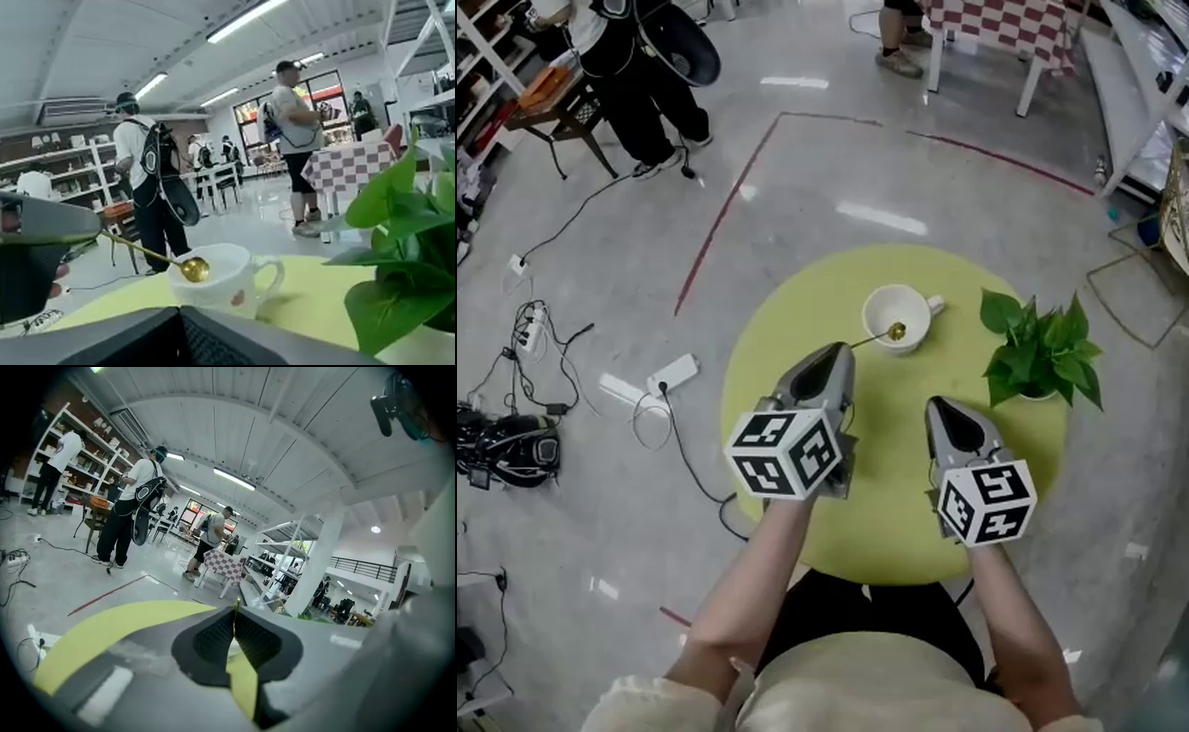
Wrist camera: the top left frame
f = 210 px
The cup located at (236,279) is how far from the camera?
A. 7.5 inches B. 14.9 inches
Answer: A
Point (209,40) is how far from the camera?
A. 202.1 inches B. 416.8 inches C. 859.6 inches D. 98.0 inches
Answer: D
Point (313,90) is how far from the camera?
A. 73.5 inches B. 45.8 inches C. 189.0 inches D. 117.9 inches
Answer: C
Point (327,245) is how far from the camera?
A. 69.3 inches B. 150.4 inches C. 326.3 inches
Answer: A
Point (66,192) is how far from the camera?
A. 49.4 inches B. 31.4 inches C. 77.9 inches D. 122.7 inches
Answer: D
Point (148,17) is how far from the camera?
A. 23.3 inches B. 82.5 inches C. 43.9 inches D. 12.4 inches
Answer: B
